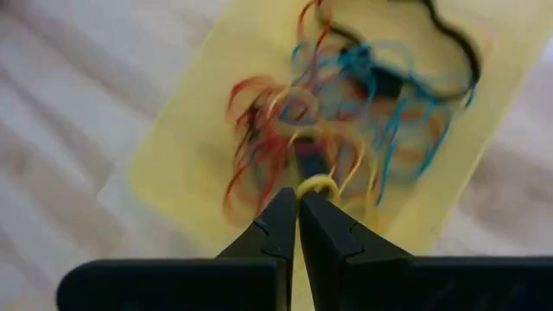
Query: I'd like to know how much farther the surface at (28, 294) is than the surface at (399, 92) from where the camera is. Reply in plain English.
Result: 2.2 in more distance.
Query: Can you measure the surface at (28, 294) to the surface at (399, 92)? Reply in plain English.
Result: Roughly 15.6 in in a straight line.
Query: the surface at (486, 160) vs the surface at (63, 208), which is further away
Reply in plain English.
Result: That would be the surface at (63, 208).
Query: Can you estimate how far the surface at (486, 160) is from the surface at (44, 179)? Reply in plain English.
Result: Straight line: 16.3 in.
